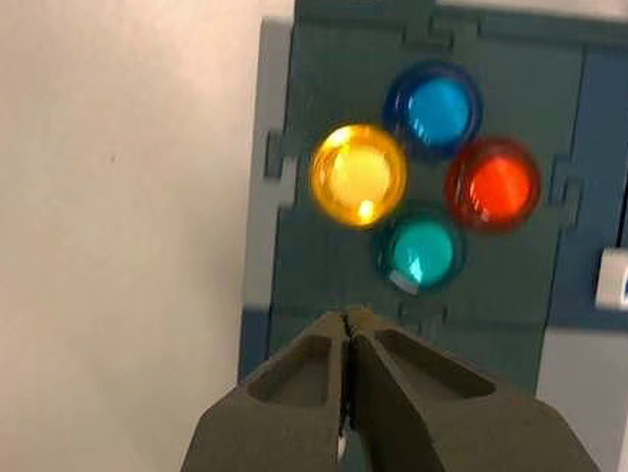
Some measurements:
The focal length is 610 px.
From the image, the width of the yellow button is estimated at 3.2cm.
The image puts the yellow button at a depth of 20.2cm.
